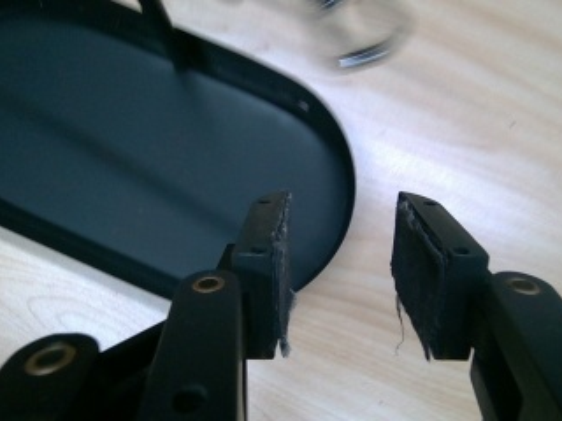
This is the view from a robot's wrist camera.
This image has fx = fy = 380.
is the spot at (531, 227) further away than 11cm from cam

Yes.

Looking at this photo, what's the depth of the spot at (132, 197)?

About 26.1cm.

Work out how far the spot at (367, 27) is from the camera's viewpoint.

About 27.6cm.

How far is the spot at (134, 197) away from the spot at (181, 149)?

About 4.4cm.

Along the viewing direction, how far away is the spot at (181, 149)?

About 26.4cm.

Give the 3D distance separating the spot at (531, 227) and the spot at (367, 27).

About 18.6cm.

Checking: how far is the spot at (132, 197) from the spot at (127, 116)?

About 5.6cm.

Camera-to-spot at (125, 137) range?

About 26.7cm.

